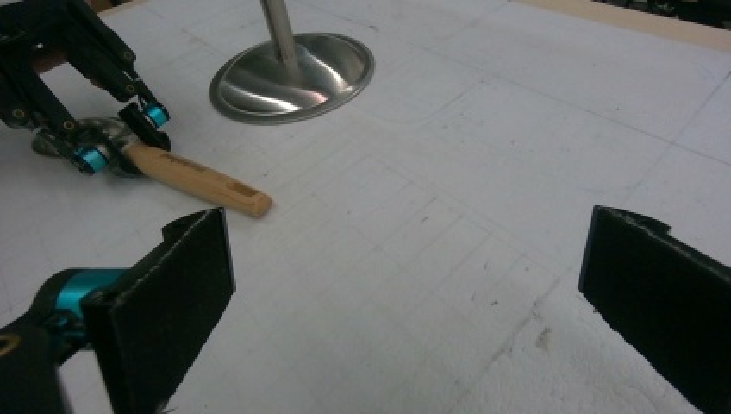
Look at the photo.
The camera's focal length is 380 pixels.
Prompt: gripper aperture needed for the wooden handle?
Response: 0.7 in

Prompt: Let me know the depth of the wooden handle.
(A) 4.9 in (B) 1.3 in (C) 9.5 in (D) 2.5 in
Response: (C)

